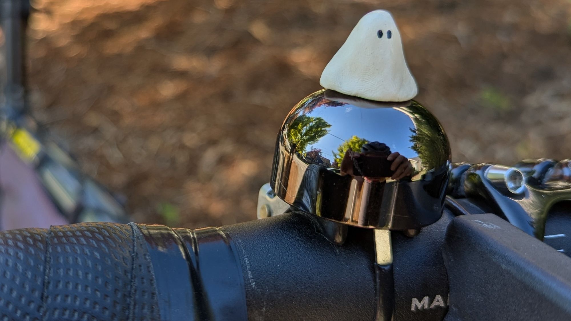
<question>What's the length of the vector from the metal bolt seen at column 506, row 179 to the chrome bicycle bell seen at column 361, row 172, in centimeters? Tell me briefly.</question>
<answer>It's about 6.3 centimeters.</answer>
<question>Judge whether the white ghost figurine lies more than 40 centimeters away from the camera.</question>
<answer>No.</answer>
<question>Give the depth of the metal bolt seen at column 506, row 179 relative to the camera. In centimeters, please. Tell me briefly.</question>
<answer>Estimated at 27.6 centimeters.</answer>
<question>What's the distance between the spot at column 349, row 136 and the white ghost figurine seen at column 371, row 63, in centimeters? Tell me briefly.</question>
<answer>2.8 centimeters or so.</answer>
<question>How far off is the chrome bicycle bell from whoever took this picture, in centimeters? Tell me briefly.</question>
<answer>The depth is 24.3 centimeters.</answer>
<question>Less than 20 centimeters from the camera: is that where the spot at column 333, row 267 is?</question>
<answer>No.</answer>
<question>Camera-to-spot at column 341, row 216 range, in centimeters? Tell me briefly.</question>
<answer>I'd estimate 24.8 centimeters.</answer>
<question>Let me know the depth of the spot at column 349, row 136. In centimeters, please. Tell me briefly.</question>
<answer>Somewhere near 24.4 centimeters.</answer>
